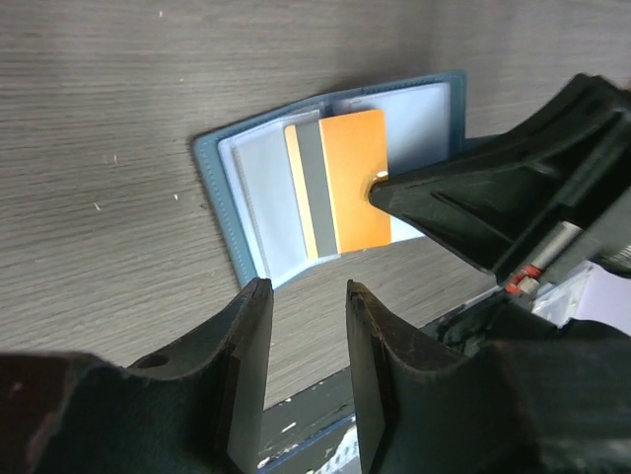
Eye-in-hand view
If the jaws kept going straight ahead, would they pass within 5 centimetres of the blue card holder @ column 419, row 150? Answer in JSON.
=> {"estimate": false}
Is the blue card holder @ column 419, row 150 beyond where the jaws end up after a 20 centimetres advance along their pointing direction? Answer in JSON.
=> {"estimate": false}
